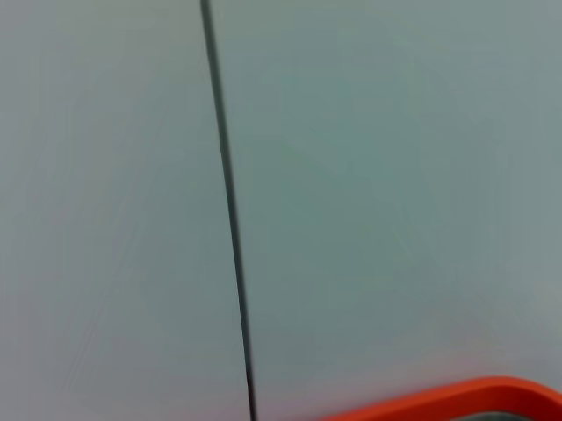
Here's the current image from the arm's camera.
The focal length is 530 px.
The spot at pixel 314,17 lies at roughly 264 mm from the camera.
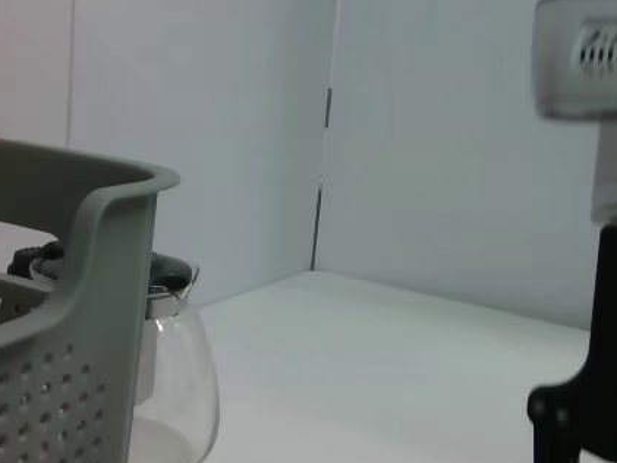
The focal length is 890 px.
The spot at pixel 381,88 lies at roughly 974 mm from the camera.
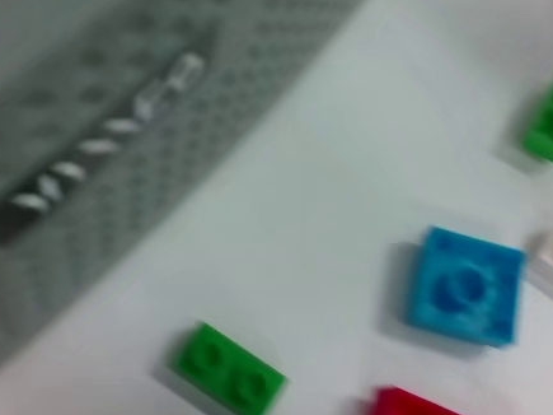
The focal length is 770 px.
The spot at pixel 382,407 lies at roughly 233 mm from the camera.
